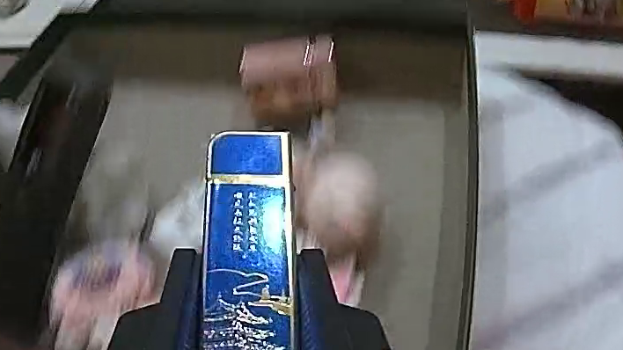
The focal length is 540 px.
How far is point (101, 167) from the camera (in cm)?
25.1
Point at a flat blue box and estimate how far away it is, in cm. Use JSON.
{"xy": [251, 303], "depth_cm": 9.9}
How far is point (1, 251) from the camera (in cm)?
24.1
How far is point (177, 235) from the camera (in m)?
0.218
